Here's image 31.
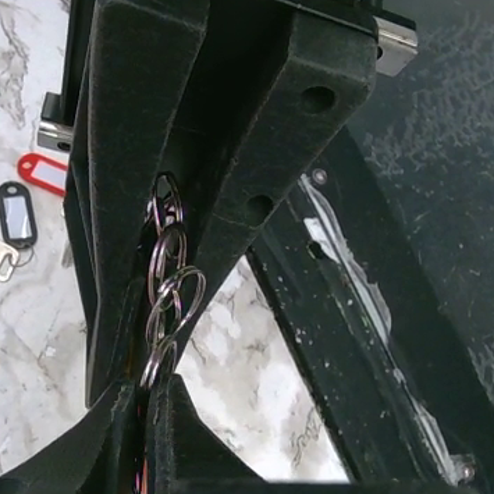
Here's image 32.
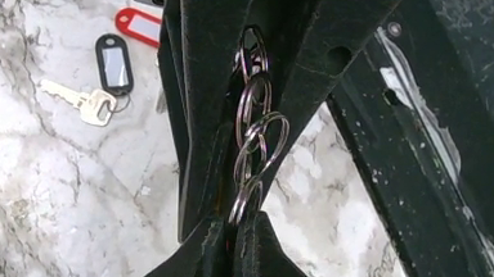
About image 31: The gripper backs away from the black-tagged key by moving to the right.
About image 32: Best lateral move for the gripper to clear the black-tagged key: right.
